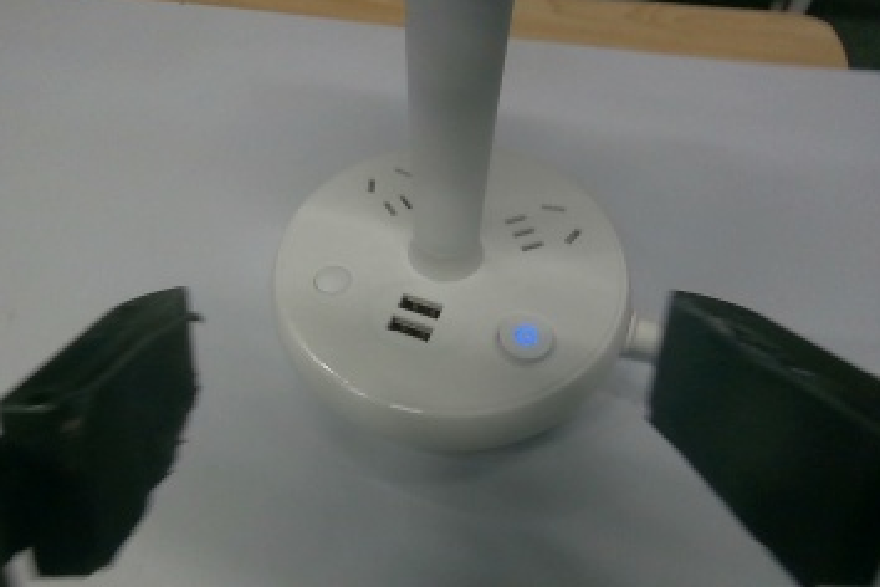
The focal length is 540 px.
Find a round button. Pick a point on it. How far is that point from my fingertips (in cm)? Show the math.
Where the fingertips would meet: at (409, 319), depth ≈ 11.2 cm
Round button: at (528, 337), depth ≈ 15.9 cm
Forward = object depth − fingertip depth = 15.9 − 11.2 = 4.7 cm
Right of the fingertips ≈ 3.8 cm
Down from the fingertips ≈ 0.8 cm
Distance = √(forward² + right² + down²) = √(4.7² + 3.8² + 0.8²) = 6.1 cm
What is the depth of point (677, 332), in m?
0.08
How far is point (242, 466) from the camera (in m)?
0.17
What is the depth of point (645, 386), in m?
0.18
